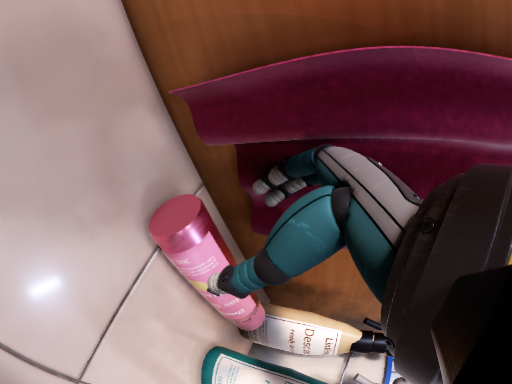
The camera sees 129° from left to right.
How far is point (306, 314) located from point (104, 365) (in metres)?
0.265

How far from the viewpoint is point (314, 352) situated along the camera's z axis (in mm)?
272

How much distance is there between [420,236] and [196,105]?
0.140 meters

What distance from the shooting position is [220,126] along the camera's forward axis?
0.461 ft

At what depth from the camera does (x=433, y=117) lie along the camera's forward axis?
0.282ft

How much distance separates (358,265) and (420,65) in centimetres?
9.7

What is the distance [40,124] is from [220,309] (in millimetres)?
240

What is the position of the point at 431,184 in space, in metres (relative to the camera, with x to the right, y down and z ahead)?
(0.124, -0.005, 0.127)

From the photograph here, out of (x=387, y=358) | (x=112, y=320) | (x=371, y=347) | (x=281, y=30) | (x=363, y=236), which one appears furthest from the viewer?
(x=387, y=358)

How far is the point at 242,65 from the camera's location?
140 millimetres

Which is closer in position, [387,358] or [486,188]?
[486,188]

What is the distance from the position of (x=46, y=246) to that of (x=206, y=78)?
0.539 ft

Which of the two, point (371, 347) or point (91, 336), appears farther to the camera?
point (371, 347)

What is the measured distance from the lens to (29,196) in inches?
3.44

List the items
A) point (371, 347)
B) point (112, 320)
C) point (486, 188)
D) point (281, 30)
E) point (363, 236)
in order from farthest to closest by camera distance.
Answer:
point (371, 347) > point (112, 320) > point (281, 30) > point (363, 236) > point (486, 188)

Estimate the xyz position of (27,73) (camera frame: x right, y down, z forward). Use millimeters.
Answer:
(-140, -73, 74)

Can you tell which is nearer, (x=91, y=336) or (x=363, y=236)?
(x=363, y=236)

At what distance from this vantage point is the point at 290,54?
0.125 m

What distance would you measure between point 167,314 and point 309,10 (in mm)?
274

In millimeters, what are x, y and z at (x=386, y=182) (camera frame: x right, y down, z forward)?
(43, -3, 67)

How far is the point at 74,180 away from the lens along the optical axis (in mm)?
117

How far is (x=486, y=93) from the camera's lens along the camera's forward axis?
66mm

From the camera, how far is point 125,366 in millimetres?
136
